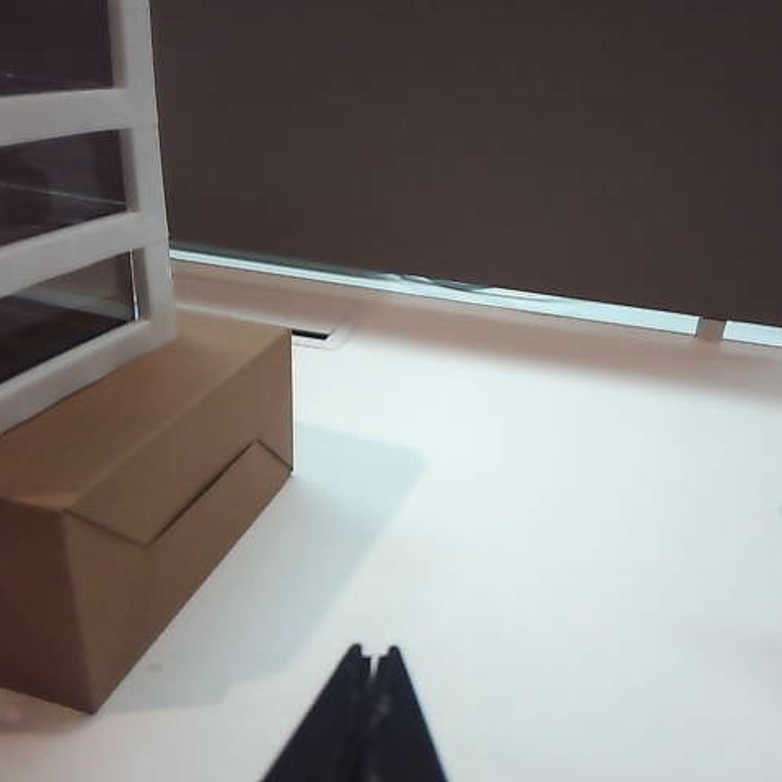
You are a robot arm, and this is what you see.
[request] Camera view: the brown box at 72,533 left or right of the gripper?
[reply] left
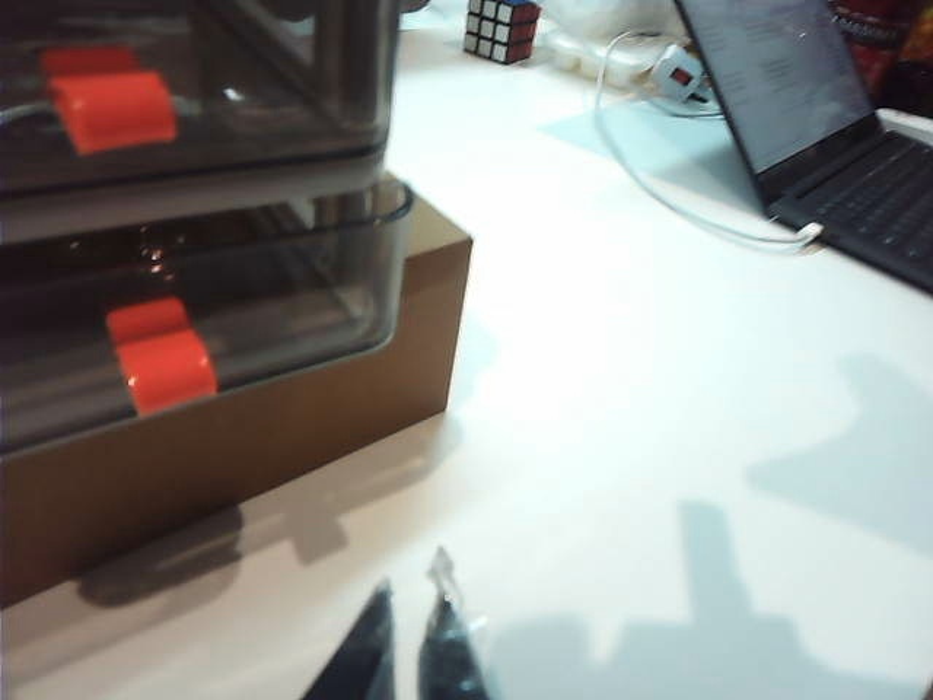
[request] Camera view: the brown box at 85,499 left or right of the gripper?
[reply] left
